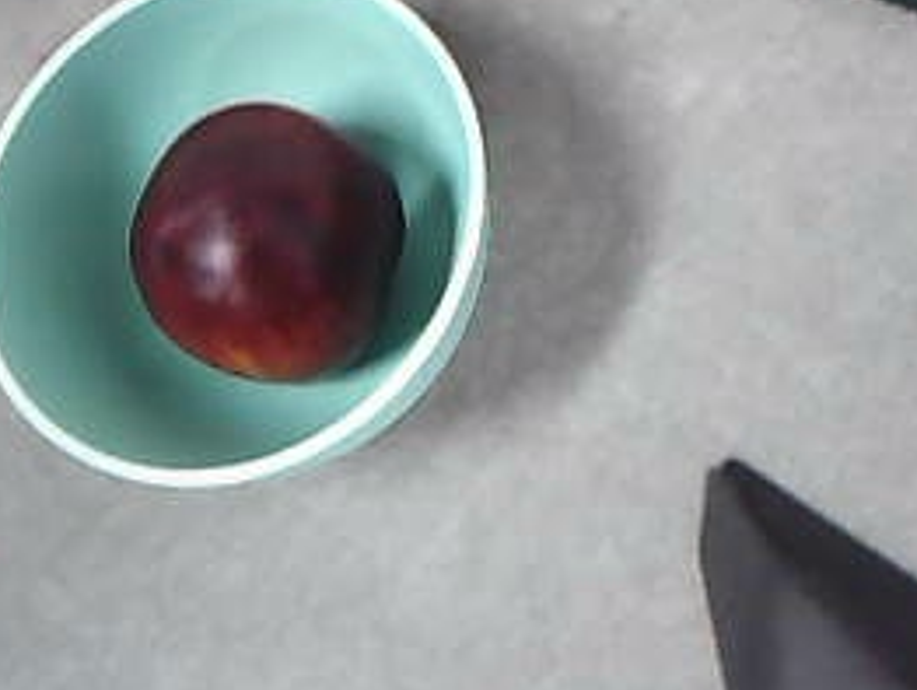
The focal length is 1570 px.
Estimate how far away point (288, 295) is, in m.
0.333
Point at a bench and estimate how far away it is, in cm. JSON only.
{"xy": [852, 355], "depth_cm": 33.6}
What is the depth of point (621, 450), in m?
0.345
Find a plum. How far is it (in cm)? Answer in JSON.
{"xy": [267, 239], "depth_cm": 33.1}
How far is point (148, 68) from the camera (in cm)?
38.6
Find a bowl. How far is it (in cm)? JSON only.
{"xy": [50, 323], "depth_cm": 36.8}
